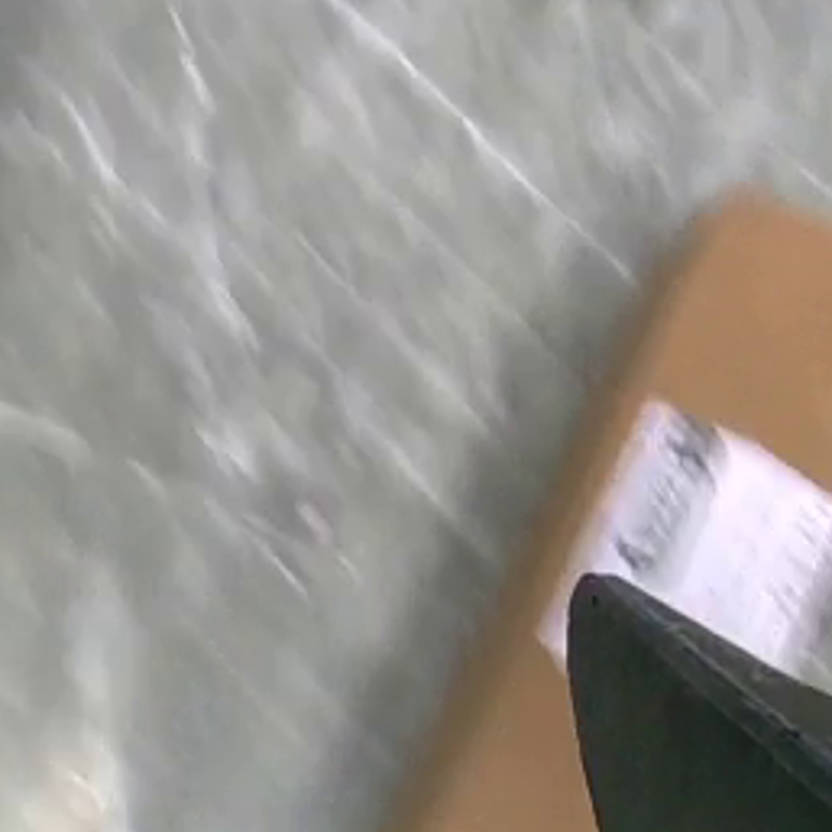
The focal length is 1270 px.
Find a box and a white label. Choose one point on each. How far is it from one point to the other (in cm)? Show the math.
Box: at (768, 367), depth ≈ 34.8 cm
White label: at (704, 519), depth ≈ 33.8 cm
Difference in the image plane ≈ 4.7 cm
Depth difference = 34.8 − 33.8 = 1.0 cm
Distance = √(difference in the image plane² + depth difference²) = √(4.7² + 1.0²) = 4.8 cm
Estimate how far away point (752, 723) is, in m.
0.097
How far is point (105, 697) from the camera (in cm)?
40.1
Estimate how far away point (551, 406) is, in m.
0.427
